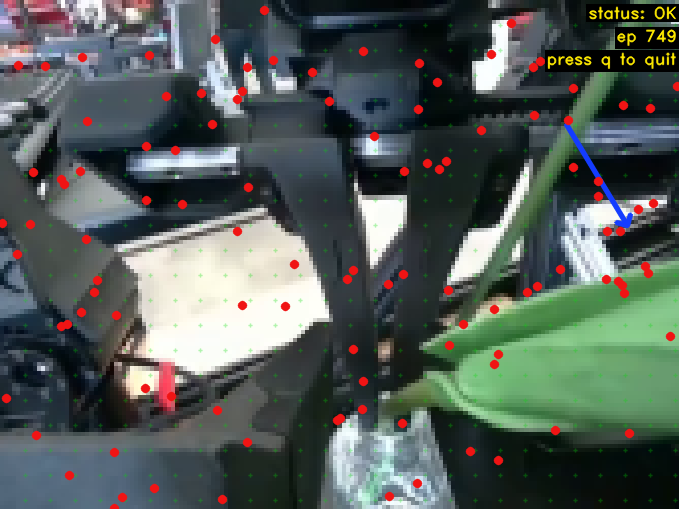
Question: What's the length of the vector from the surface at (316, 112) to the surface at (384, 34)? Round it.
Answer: 0.03 meters

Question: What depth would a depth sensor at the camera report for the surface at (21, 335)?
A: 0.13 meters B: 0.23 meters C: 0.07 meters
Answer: B

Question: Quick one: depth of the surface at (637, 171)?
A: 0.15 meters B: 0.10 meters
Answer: A

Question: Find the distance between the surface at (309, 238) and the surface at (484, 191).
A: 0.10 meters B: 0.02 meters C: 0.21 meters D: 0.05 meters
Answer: D

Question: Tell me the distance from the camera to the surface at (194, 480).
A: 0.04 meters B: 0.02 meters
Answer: A

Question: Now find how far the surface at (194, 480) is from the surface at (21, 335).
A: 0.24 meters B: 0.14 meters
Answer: A

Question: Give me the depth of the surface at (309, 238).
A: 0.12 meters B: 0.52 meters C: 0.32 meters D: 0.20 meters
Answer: A

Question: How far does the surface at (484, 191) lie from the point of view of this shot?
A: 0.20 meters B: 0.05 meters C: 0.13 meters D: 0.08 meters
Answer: C

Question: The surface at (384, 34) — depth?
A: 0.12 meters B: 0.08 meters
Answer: A

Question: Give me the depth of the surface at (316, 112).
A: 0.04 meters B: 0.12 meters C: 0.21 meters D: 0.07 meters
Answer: B

